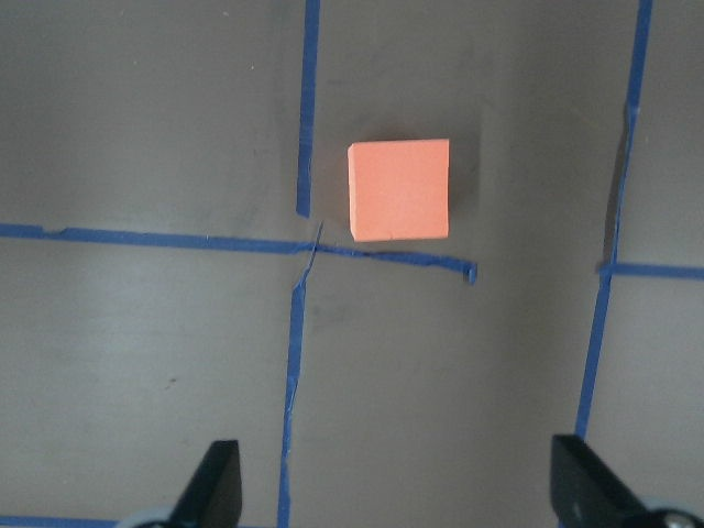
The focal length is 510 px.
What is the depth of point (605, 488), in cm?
11.5
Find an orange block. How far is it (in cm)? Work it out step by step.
Position in the image: (397, 176)
Opposite edges: (397, 141), (401, 238)
Apparent size = √((401 − 397)² + (238 − 141)²) = 97 px
Physical size ≈ 6.0 cm
Depth = focal length × physical size / apparent size = 510 × 6.0 / 97 = 31.5 cm
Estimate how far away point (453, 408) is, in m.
0.412
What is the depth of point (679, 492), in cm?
43.4
